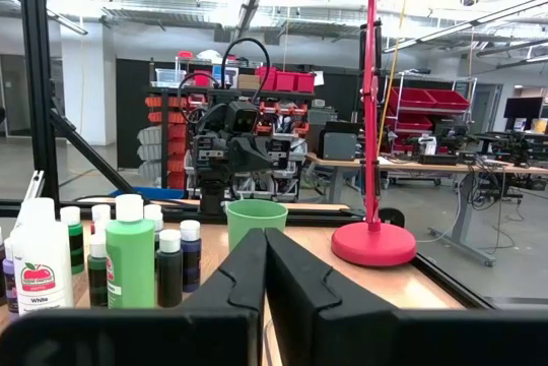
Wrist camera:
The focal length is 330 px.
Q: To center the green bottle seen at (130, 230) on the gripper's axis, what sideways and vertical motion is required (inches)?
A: Aligning the claw with the green bottle seen at (130, 230) in the gripper's own frame takes 4.3in to the left and 3.9in down.
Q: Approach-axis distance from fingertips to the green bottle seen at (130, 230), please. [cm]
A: It's 19.3cm.
